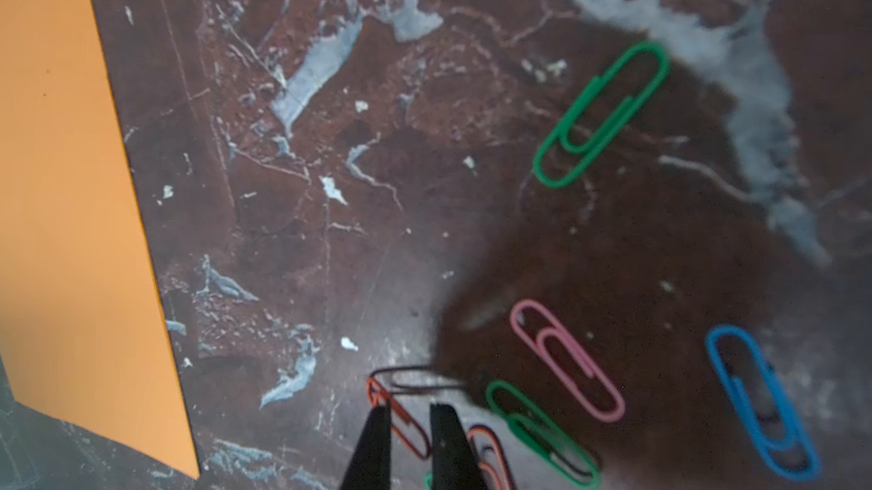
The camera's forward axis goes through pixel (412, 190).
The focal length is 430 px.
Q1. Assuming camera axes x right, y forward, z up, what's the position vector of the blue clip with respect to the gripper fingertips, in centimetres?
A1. [6.7, -2.1, 1.0]

